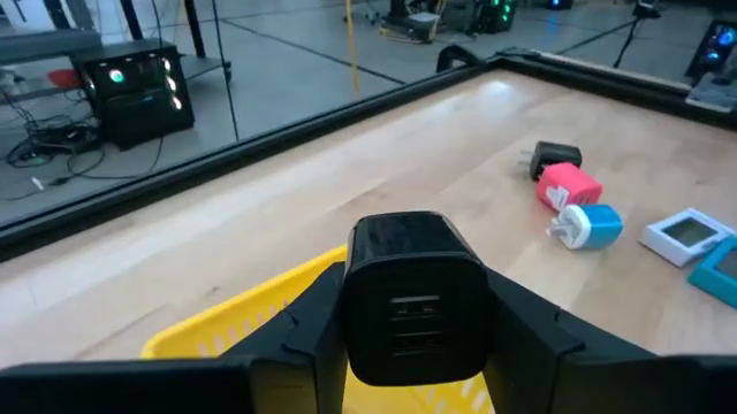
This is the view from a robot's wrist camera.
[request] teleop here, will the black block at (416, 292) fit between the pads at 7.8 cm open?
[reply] Yes
